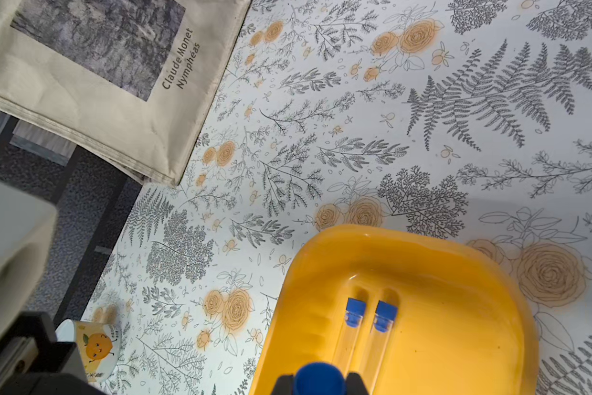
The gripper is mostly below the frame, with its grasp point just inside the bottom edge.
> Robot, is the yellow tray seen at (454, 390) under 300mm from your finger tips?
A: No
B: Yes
B
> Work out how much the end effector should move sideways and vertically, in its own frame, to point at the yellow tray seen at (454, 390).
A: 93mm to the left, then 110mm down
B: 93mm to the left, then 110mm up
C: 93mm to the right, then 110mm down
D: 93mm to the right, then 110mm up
C
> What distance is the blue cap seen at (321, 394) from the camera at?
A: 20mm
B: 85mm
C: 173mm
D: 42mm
B
